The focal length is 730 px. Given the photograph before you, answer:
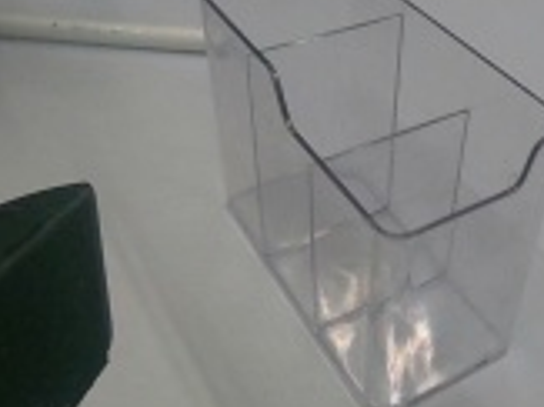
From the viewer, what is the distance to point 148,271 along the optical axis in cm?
29.7

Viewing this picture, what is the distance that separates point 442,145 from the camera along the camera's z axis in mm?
236

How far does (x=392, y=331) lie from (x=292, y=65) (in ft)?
0.368

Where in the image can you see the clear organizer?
[382, 188]

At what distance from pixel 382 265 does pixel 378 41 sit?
0.102 meters

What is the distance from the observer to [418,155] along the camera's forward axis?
9.27 inches

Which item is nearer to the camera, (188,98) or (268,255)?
(268,255)

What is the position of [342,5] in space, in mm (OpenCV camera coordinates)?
(28, -78, 281)

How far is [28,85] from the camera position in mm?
397

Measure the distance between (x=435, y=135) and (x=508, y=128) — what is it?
25mm

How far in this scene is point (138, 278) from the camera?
0.294 meters

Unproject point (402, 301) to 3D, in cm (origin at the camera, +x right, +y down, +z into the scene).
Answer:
(3.7, 2.8, 20.2)

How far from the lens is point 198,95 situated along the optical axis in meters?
0.387

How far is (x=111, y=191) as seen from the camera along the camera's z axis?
1.094 ft

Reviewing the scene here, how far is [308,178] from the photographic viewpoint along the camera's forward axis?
217 mm

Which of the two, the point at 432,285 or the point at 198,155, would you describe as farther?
the point at 198,155

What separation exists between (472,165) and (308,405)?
98 mm

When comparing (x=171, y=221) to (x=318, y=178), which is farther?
(x=171, y=221)
